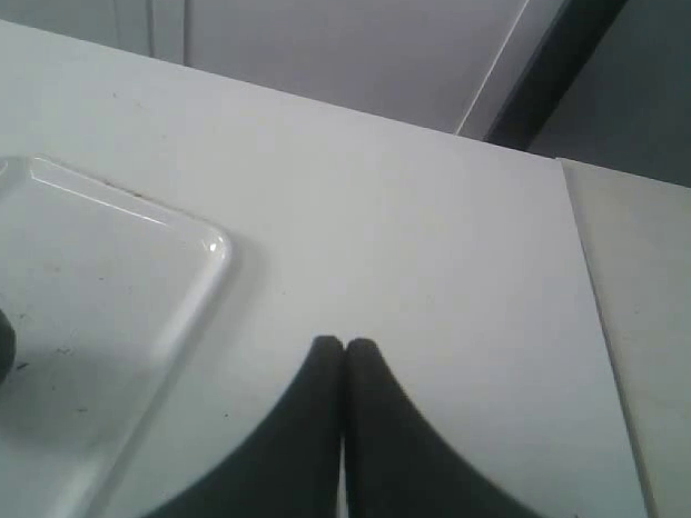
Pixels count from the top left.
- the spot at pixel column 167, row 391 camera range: 34.7 centimetres
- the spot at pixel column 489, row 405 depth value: 39.0 centimetres
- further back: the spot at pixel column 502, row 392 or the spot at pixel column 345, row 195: the spot at pixel column 345, row 195
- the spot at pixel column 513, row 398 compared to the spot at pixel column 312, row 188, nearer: the spot at pixel column 513, row 398
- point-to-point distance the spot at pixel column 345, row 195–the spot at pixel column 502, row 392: 20.6 centimetres
